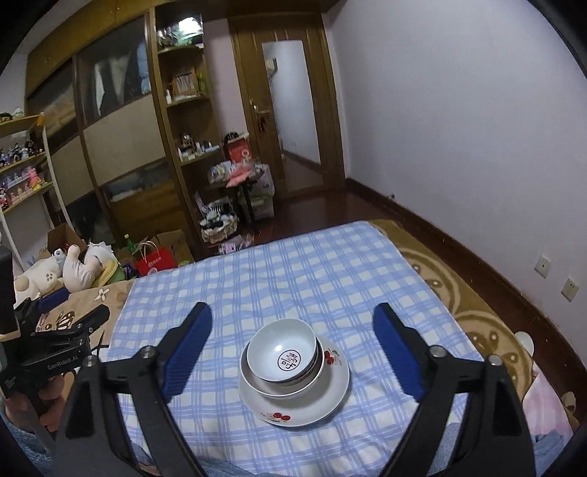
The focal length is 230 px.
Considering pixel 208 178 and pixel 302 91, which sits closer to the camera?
pixel 208 178

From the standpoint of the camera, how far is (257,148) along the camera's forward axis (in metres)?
1.976

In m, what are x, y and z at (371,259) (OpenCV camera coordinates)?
(0.213, 0.045, 0.584)

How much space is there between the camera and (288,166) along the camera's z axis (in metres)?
2.316

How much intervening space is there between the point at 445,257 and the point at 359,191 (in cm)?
122.7

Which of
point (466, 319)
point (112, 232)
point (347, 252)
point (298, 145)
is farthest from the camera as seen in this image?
point (298, 145)

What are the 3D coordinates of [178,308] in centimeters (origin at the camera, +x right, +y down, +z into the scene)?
(-31.6, 18.1, 55.3)

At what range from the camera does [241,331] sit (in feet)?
1.509

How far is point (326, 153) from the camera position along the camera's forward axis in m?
2.186

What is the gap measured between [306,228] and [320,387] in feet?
4.887

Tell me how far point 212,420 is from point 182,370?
356 millimetres

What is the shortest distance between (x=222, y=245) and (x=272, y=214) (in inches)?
24.75

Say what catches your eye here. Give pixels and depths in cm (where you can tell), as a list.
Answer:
- white wall [477, 147]
- blue checked cloth [294, 279]: 58.7 cm
- wider bowl [283, 391]: 28.8 cm
- white plate [332, 389]: 31.2 cm
- white bowl [283, 349]: 36.2 cm

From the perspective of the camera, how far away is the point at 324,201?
7.076 ft

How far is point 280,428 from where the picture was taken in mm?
275

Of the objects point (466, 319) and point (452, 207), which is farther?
point (452, 207)

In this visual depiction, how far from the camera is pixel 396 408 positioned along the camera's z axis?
0.867 feet

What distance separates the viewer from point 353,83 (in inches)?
63.62
